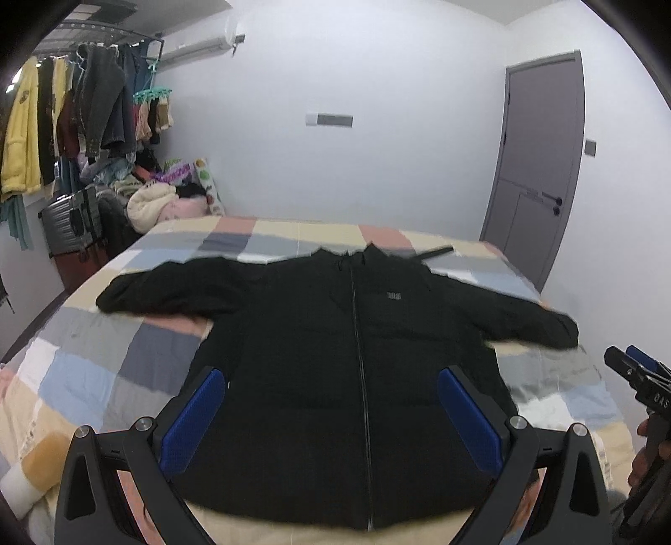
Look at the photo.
| the surface at (304, 301) or the surface at (402, 94) nearer camera | surface at (304, 301) |
| the large black puffer jacket located at (335, 356) camera distance (centimeters) | 43 |
| more distant: the surface at (122, 307) or the surface at (302, 112) | surface at (302, 112) |
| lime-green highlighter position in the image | can't see any lime-green highlighter |
